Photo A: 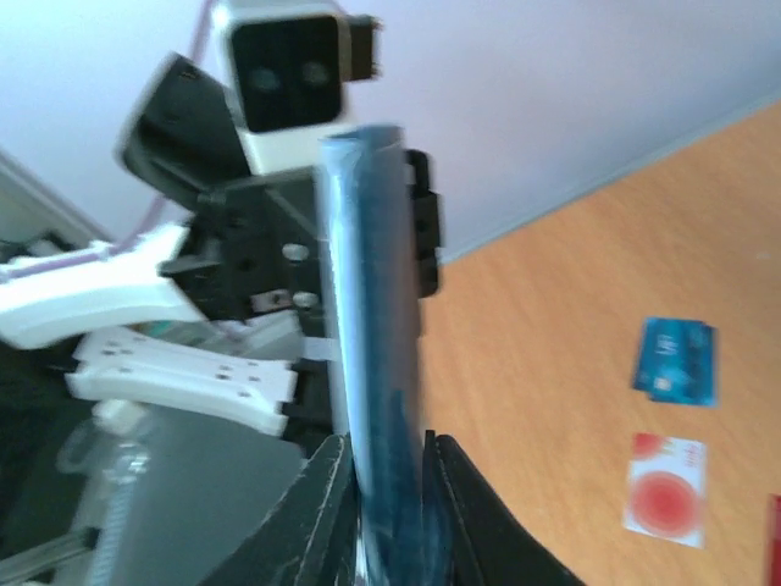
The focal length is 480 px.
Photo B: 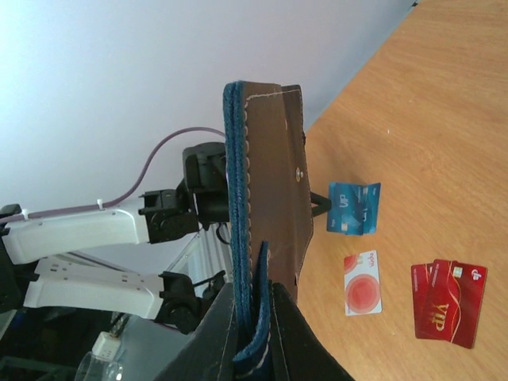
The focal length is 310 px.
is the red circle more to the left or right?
right
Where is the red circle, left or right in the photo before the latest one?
right
